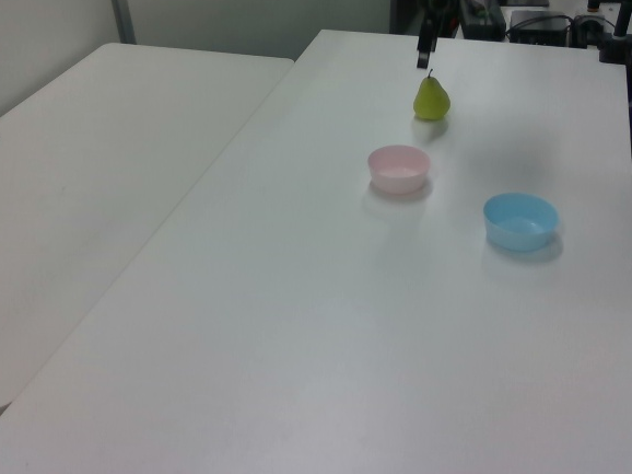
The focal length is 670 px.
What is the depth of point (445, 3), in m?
1.272
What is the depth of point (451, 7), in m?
1.282
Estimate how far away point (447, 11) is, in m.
1.284
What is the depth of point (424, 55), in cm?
131.5
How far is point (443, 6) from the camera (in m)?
1.273
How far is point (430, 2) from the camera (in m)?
1.275
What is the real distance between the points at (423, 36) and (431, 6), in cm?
5.9
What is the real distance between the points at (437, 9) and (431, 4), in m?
0.015
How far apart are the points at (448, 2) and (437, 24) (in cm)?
4.9
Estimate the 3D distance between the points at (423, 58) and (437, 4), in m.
0.105
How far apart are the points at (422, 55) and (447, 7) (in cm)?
10.0
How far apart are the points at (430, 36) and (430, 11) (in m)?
0.050
